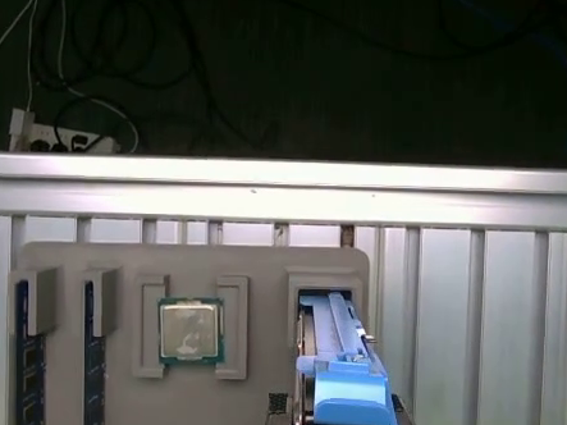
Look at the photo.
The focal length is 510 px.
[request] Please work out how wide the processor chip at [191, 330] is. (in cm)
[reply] 3.6 centimetres
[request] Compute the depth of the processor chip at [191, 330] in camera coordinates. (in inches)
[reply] 11.2 inches
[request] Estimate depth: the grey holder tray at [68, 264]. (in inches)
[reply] 11.6 inches
